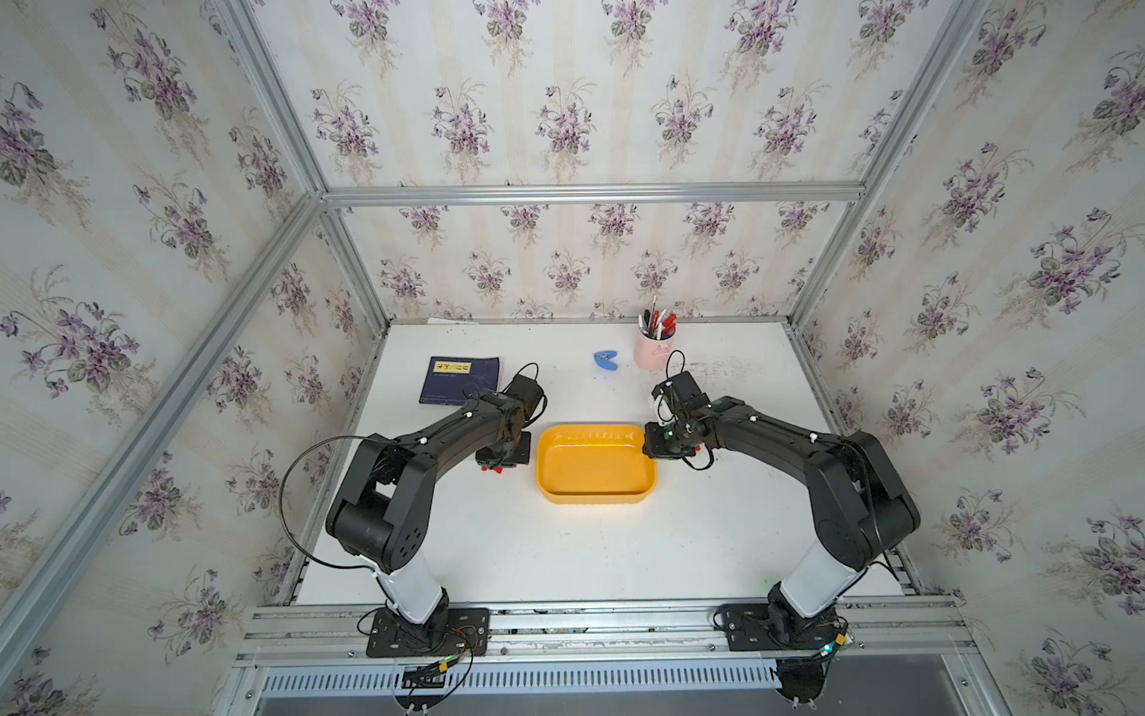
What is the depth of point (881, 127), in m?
0.886
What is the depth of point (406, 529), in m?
0.467
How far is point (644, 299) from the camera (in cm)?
123.4
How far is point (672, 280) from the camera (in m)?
1.186
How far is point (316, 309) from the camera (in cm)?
97.3
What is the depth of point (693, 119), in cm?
88.6
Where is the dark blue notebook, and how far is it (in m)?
(448, 380), 1.079 m
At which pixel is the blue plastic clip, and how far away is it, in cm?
(603, 359), 112.6 cm
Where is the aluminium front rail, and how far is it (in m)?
(897, 650), 0.742 m
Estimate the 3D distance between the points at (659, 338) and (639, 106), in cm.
49.3
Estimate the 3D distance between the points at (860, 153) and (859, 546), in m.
0.849
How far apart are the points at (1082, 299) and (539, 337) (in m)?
1.015
